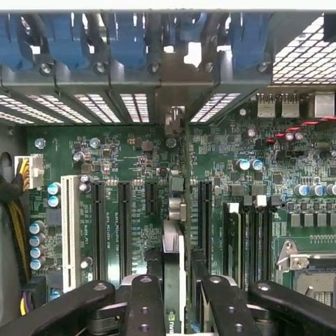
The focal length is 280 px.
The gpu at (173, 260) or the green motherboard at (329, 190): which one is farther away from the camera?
the green motherboard
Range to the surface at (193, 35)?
9.6 cm
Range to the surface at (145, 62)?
10.1 cm
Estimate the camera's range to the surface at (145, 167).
21.3 cm
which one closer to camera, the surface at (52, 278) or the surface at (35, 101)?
the surface at (35, 101)
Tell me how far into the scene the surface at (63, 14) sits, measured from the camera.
8.2 cm
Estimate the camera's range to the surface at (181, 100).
13.5 cm
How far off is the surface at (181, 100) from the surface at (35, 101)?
7.0 cm
